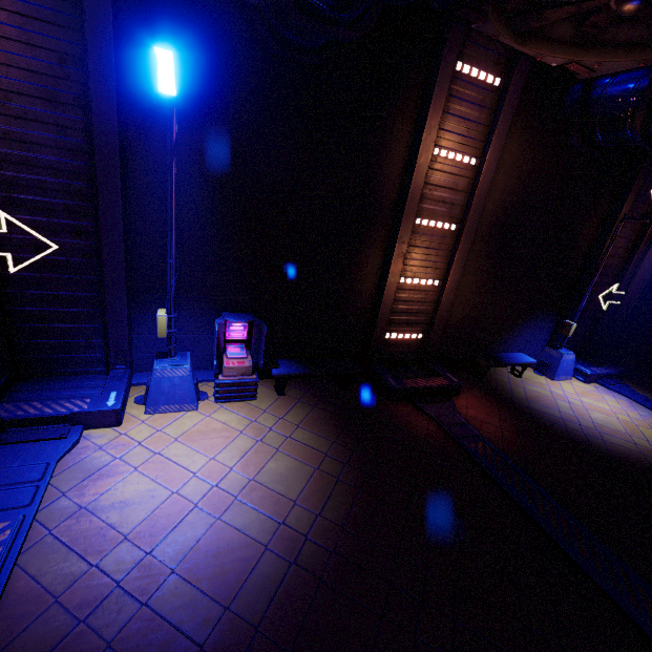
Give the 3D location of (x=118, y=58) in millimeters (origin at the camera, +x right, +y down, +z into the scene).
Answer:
(-3543, -4569, 5674)

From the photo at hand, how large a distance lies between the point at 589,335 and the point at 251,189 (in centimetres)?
1487

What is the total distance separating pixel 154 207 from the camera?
688 cm

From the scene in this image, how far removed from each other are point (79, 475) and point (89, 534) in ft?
3.92

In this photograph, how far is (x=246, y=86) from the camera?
6.60 m

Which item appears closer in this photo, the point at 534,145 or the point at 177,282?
the point at 177,282

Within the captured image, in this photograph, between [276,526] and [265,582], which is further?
[276,526]

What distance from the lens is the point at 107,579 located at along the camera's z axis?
4.22 m

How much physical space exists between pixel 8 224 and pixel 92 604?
20.5 ft

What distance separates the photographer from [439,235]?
9472mm

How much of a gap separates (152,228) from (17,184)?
85.5 inches

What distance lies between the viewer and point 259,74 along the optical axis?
6595mm

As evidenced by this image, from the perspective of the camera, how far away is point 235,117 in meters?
6.74

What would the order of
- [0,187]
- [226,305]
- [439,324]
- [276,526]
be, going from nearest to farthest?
[276,526]
[0,187]
[226,305]
[439,324]

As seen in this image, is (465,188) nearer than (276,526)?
No

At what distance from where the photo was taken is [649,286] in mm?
15472

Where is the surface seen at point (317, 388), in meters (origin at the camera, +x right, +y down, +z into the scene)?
(-0.23, 1.69, 9.05)

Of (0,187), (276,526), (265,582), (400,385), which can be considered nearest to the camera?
(265,582)

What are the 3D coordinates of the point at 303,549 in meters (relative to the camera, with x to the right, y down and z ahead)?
(-0.33, 3.31, 5.00)

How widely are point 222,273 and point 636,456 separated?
452 inches

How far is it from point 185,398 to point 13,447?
278cm

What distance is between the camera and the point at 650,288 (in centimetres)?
1558

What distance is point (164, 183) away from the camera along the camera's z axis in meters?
6.77
